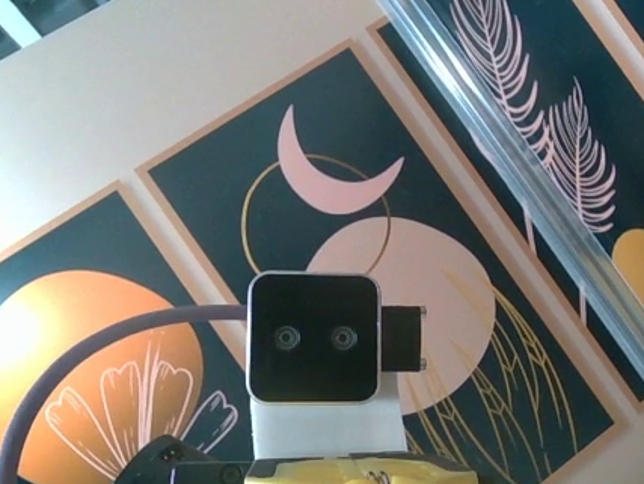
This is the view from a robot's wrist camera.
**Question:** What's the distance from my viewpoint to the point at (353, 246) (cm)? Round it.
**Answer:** about 76 centimetres

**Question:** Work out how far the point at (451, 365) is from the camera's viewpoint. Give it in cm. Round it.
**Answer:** about 74 centimetres

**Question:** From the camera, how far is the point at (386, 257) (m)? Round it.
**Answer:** about 0.76 metres

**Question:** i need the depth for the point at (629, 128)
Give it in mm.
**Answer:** about 577 millimetres

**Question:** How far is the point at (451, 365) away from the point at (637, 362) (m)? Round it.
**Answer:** about 0.25 metres

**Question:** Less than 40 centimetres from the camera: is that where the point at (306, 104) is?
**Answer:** no

